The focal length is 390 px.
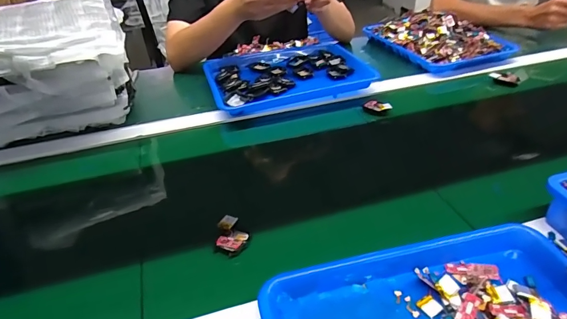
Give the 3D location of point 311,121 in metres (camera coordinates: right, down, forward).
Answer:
(0.056, -0.075, 0.762)

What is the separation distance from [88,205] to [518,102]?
129.7 cm

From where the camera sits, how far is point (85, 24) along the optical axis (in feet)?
2.106

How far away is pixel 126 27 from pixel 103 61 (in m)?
1.124

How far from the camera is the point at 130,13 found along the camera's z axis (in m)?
1.538

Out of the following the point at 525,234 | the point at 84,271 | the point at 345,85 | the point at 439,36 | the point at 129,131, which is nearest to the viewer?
the point at 525,234

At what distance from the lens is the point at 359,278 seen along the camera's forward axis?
1.403 feet

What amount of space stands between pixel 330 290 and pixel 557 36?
1.089 metres

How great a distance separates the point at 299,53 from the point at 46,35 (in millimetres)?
518

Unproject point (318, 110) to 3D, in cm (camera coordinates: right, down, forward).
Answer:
(7.2, -10.0, 79.1)

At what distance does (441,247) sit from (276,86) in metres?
0.445

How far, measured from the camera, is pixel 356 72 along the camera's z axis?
82.5cm

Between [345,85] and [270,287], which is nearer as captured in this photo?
[270,287]

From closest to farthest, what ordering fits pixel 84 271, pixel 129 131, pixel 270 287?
pixel 270 287 → pixel 129 131 → pixel 84 271

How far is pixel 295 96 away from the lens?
77.0 cm

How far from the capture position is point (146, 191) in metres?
0.784

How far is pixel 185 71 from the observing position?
916 millimetres

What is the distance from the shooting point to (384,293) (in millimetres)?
414

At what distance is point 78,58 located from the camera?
0.606 meters

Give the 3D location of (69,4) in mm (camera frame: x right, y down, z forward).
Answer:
(-396, -288, 715)

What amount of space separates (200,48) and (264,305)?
60.6 centimetres

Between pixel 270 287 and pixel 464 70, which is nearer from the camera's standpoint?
pixel 270 287

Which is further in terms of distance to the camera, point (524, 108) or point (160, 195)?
point (524, 108)
